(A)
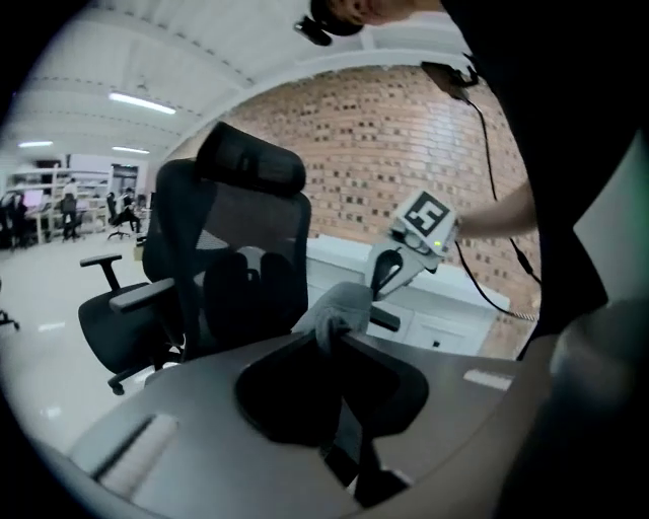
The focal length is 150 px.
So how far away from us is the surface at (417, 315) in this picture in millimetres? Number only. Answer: 454
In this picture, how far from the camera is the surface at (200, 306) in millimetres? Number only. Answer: 293
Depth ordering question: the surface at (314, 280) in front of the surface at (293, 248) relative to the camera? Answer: No.
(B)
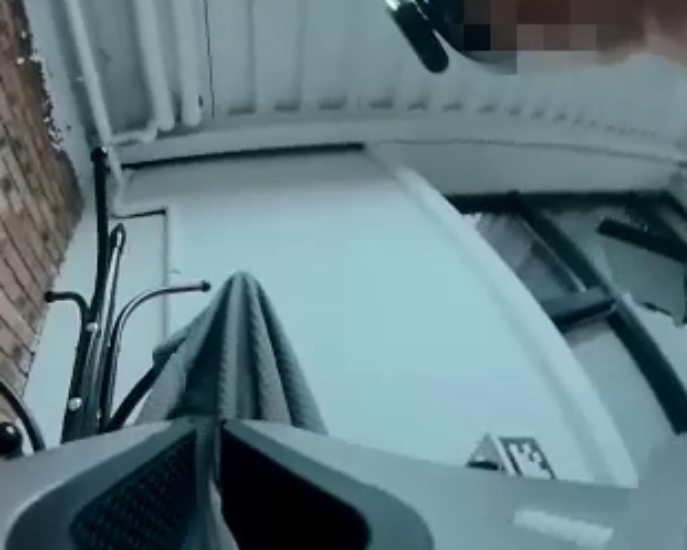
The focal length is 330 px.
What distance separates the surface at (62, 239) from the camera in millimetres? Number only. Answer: 784
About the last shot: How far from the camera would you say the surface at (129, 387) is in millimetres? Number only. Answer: 612
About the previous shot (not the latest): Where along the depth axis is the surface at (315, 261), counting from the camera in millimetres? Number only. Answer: 612
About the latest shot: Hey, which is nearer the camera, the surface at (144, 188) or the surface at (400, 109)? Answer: surface at (144, 188)
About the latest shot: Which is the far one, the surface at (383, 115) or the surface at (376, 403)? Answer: surface at (383, 115)
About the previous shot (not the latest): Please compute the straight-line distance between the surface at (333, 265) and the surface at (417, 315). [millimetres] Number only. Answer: 351
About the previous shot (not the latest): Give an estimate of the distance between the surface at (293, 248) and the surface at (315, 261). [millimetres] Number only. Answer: 154
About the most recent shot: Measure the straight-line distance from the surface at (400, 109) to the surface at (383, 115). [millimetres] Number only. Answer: 182
